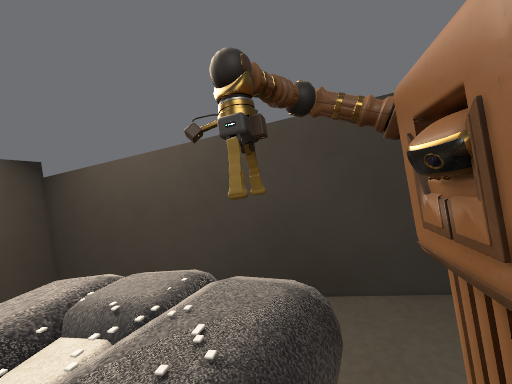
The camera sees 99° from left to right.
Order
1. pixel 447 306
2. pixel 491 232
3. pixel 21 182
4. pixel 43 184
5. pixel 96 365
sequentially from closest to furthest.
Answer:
pixel 491 232
pixel 96 365
pixel 447 306
pixel 21 182
pixel 43 184

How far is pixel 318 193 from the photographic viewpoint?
191.4cm

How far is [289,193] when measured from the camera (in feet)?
6.504

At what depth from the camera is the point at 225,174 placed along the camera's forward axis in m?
2.144

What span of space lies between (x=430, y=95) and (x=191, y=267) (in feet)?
7.749

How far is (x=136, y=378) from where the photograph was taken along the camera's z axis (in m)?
0.453

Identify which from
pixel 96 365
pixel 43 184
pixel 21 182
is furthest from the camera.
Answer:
pixel 43 184

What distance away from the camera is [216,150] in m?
2.159

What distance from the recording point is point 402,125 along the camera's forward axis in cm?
44.1

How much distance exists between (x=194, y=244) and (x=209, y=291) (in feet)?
5.011

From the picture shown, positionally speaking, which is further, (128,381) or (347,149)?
(347,149)

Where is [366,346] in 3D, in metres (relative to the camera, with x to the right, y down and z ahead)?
(0.651, 0.910, 1.303)

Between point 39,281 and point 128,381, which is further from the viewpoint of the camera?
point 39,281

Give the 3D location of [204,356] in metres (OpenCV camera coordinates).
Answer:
(-0.113, 0.361, 0.486)

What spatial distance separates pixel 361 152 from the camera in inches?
71.17

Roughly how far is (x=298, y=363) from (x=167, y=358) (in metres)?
0.298

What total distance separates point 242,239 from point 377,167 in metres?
1.331

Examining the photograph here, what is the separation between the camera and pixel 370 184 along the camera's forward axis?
180.0 cm

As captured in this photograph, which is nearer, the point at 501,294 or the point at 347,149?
the point at 501,294

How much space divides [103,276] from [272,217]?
1.311 m

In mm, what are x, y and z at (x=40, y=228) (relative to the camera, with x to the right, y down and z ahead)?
(-2652, 449, 2723)

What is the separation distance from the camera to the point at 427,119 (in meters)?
0.385

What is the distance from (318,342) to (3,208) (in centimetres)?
348.1
